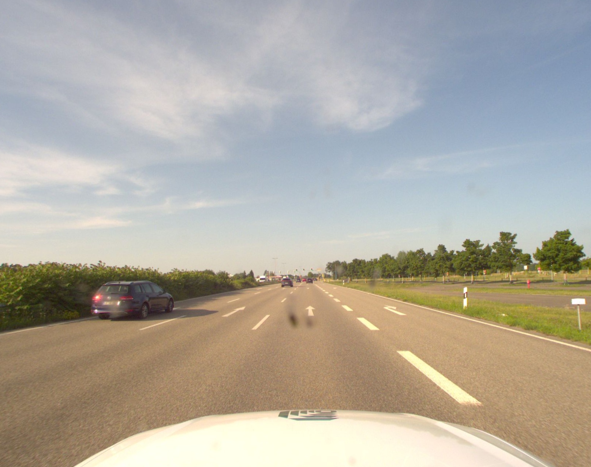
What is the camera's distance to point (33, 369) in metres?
6.02

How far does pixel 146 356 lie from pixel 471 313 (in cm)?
1125

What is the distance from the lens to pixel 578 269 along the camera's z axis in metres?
44.1

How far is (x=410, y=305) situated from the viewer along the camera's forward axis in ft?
59.2

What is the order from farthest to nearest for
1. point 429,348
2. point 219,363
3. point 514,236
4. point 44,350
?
point 514,236 > point 44,350 > point 429,348 > point 219,363

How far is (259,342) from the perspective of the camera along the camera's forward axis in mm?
8309

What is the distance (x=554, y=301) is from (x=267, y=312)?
89.1 ft

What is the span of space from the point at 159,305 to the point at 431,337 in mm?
11248

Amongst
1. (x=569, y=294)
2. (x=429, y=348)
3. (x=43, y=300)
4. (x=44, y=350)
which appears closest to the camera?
(x=429, y=348)

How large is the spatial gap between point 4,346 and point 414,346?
9.52 m

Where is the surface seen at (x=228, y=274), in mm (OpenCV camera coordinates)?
(-8327, 5155, 44473)

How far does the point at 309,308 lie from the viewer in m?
17.4

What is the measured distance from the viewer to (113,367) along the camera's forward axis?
237 inches

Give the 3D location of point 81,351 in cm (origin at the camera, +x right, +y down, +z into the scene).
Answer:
(-461, 252, 748)

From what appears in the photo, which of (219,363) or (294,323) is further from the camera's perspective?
(294,323)

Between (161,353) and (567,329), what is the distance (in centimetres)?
957

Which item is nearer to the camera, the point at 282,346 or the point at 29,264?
the point at 282,346

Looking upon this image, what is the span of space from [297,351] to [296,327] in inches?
140

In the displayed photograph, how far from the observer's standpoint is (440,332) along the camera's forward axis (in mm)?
9189

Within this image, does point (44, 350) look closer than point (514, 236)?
Yes

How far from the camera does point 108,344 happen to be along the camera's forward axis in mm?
8296

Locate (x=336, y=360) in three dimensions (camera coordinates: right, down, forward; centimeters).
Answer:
(76, 230, 629)

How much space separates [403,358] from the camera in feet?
20.9
